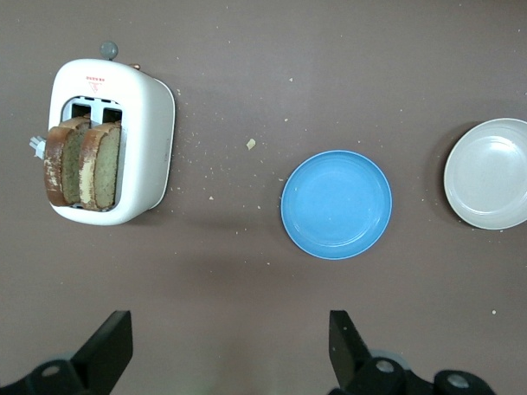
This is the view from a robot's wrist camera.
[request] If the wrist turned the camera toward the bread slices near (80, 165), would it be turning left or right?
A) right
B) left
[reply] B)
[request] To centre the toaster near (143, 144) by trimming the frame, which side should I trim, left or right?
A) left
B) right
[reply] B)
